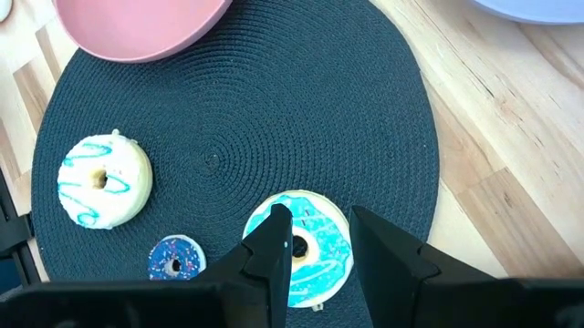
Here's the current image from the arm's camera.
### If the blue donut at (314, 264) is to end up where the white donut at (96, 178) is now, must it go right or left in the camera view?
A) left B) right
A)

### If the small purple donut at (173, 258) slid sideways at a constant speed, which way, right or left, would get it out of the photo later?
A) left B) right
B)

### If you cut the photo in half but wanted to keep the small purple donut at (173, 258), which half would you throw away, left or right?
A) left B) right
B)

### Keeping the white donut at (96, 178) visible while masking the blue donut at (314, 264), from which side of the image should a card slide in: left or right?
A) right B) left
A)

